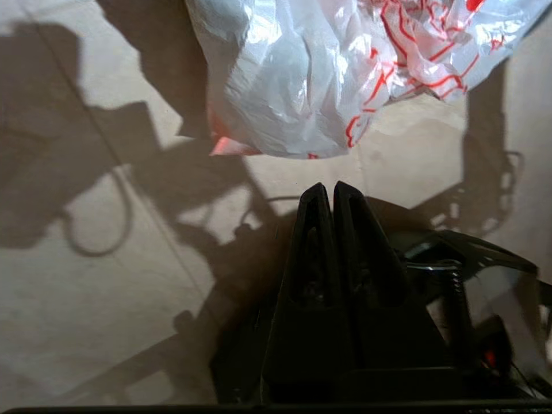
Euclidean the surface at (492, 49)–the surface at (453, 177) (cm) ... 50.3
depth at the surface at (64, 81) (cm) ... 39.5
true distance the surface at (15, 244) to the surface at (0, 171) (cm) ... 9.0
